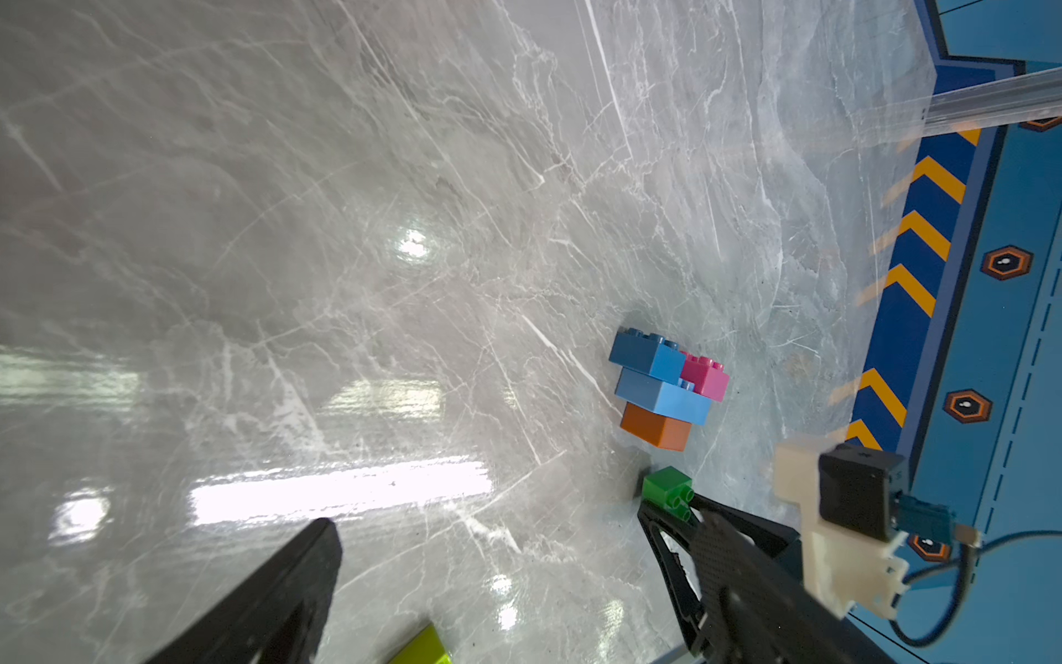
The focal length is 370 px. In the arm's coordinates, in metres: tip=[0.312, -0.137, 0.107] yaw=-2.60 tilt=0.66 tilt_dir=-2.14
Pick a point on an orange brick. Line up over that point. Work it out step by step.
Orange brick: pixel (665, 432)
Spot straight below the gripper: (403, 411)
Offset right in the image ≈ 0.155 m
Offset up in the image ≈ -0.039 m
Image right, in the arm's axes = (cos(yaw), sin(yaw)) = (cos(-2.60), sin(-2.60)) = (-0.857, -0.516)
Image up, in the arm's axes = (-sin(yaw), cos(yaw)) = (0.516, -0.857)
Move = offset right × image right + offset up × image up = 0.155 × (-0.857, -0.516) + (-0.039) × (0.516, -0.857) = (-0.153, -0.047) m
Goal = tip + move = (0.312, -0.137) + (-0.153, -0.047) = (0.159, -0.184) m
Length of the move = √((-0.153)² + (-0.047)²) = 0.160 m
Lined up already (within 0.02 m)? 0.160 ≥ 0.02, so no
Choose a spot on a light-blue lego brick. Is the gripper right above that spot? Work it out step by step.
Light-blue lego brick: pixel (661, 397)
Spot straight below the gripper: (403, 411)
Offset right in the image ≈ 0.147 m
Offset up in the image ≈ -0.015 m, after correcting for the viewing angle (in raw pixels, the point is above the landing spot)
Image right, in the arm's axes = (cos(yaw), sin(yaw)) = (cos(-2.60), sin(-2.60)) = (-0.857, -0.516)
Image up, in the arm's axes = (-sin(yaw), cos(yaw)) = (0.516, -0.857)
Move = offset right × image right + offset up × image up = 0.147 × (-0.857, -0.516) + (-0.015) × (0.516, -0.857) = (-0.134, -0.063) m
Goal = tip + move = (0.312, -0.137) + (-0.134, -0.063) = (0.178, -0.200) m
Length of the move = √((-0.134)² + (-0.063)²) = 0.148 m
Lined up (within 0.02 m)? 0.148 ≥ 0.02, so no
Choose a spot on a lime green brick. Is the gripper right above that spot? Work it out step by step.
Lime green brick: pixel (429, 644)
Spot straight below the gripper: (403, 411)
Offset right in the image ≈ 0.004 m
Offset up in the image ≈ -0.116 m
Image right, in the arm's axes = (cos(yaw), sin(yaw)) = (cos(-2.60), sin(-2.60)) = (-0.857, -0.516)
Image up, in the arm's axes = (-sin(yaw), cos(yaw)) = (0.516, -0.857)
Move = offset right × image right + offset up × image up = 0.004 × (-0.857, -0.516) + (-0.116) × (0.516, -0.857) = (-0.063, 0.097) m
Goal = tip + move = (0.312, -0.137) + (-0.063, 0.097) = (0.249, -0.040) m
Length of the move = √((-0.063)² + 0.097²) = 0.116 m
Lined up (within 0.02 m)? 0.116 ≥ 0.02, so no
